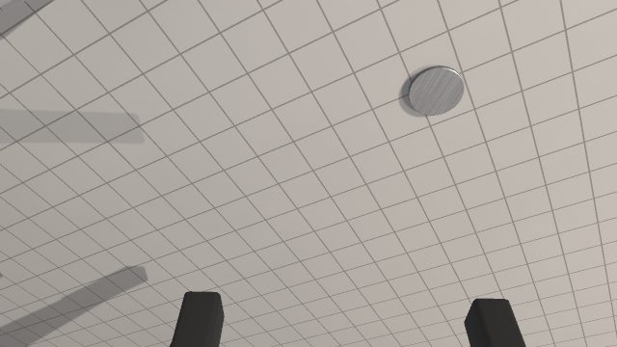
- Give the depth of the coin at (436, 91) relative to the camera. I need it in centimetres. Just the number.
= 16.1
- which of point (43, 36) and point (421, 195) does the camera see from farther away
= point (421, 195)
- what is distance of point (168, 119) to the camera
I need it in centimetres. Just the number.
= 17.5
- the camera and point (600, 44) more than 20 cm apart?
= no
- Estimate how far from the lens point (373, 37) is. I need it in centimetres. Just the number.
= 15.1
- Which is at a greater distance from the camera, point (284, 222) or point (285, 314)?
= point (285, 314)
- How far is it from point (600, 44) over to the coin at (436, 91)? I need it in centimetres. Just the number.
= 5.4
